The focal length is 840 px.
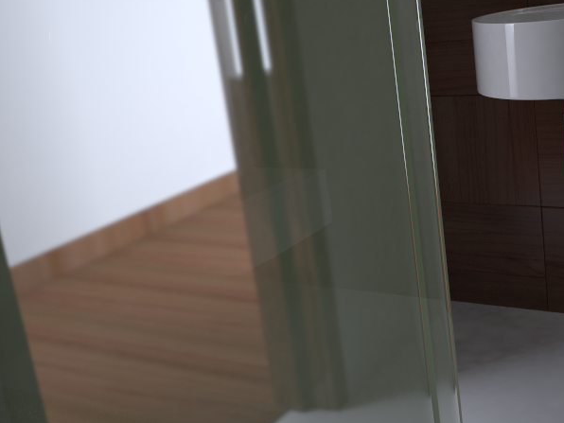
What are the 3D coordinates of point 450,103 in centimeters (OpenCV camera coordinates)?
(48, -30, 233)

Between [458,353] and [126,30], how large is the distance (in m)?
1.91

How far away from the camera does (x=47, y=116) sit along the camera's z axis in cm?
40

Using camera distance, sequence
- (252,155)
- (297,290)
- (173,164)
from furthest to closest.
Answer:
(297,290) → (252,155) → (173,164)

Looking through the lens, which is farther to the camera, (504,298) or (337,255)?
(504,298)

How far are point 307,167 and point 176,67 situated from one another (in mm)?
140

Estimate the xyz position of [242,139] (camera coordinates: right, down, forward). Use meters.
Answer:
(-0.02, -0.04, 0.52)

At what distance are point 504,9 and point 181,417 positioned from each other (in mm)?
1901

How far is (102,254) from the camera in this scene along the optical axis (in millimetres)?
435

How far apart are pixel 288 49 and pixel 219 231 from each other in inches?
5.3

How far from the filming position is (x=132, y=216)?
450mm

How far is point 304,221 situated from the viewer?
0.58 metres

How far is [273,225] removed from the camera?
55 centimetres

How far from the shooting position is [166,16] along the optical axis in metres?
0.46

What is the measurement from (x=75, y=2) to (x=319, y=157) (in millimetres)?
225

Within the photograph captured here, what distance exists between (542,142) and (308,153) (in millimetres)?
1773

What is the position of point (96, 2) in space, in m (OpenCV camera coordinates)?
(-0.09, -0.10, 0.42)

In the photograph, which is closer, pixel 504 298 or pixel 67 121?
pixel 67 121

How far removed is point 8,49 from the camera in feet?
1.26

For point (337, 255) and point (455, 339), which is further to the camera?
point (455, 339)

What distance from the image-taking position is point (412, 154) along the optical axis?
27.7 inches

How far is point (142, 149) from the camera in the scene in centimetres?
45

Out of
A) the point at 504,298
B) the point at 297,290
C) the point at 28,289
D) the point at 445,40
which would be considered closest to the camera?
the point at 28,289
